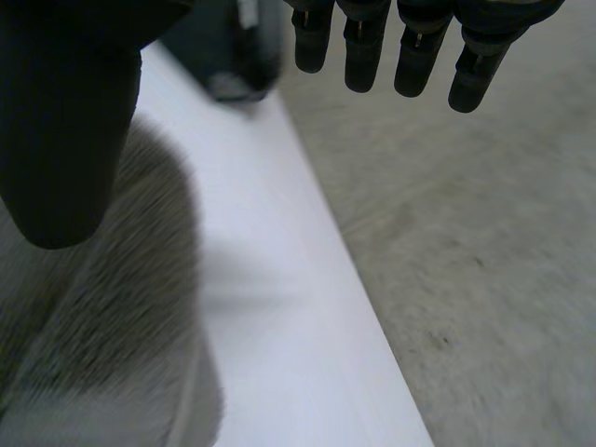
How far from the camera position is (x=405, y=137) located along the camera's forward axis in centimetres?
58.4

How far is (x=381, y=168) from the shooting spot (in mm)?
599

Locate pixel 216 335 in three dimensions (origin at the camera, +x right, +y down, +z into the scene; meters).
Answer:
(-0.070, 0.103, 0.327)

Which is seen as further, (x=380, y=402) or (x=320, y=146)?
(x=320, y=146)

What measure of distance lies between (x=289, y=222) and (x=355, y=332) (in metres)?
0.17

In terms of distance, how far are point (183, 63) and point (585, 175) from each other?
1.676 ft

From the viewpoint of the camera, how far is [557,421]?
42.8 cm

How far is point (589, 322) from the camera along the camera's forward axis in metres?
0.43

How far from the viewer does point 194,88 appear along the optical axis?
0.45 m

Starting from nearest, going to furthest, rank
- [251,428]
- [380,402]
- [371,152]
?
[251,428], [380,402], [371,152]

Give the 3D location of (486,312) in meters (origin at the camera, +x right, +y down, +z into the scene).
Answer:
(0.255, 0.122, 0.485)

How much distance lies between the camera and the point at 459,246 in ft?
1.69

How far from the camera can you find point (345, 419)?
39.8 centimetres

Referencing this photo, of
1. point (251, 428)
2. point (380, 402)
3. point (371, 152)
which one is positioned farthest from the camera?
point (371, 152)

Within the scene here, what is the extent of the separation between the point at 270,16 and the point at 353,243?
0.39 m

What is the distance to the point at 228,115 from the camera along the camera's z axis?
48.7 cm

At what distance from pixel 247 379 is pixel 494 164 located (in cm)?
42.9

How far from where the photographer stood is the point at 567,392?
42.7 centimetres

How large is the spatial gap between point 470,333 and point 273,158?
36.4cm

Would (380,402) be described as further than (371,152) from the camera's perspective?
No

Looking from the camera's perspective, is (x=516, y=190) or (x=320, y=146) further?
(x=320, y=146)

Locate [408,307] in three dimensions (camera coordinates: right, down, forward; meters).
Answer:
(0.168, 0.129, 0.541)

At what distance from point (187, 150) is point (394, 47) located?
419 mm
